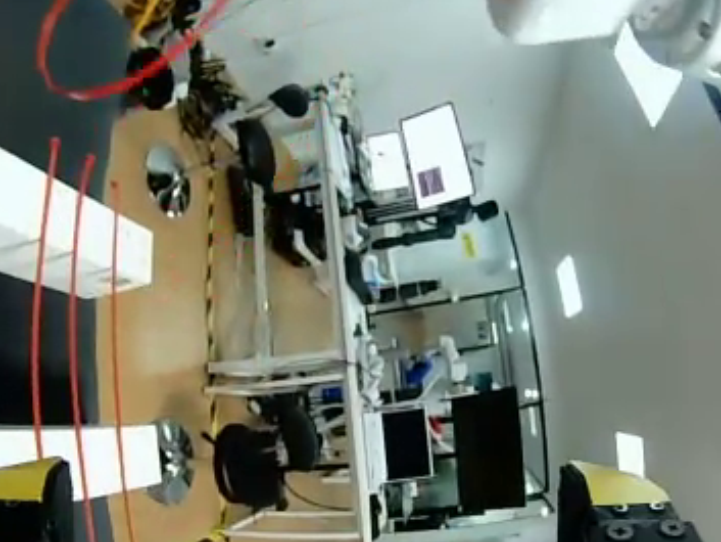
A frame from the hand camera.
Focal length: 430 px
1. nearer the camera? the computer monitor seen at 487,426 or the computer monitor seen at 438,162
The computer monitor seen at 487,426.
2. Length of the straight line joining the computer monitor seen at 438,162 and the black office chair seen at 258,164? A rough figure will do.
approx 109 centimeters
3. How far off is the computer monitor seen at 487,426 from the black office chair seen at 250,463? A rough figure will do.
It's about 115 centimeters.
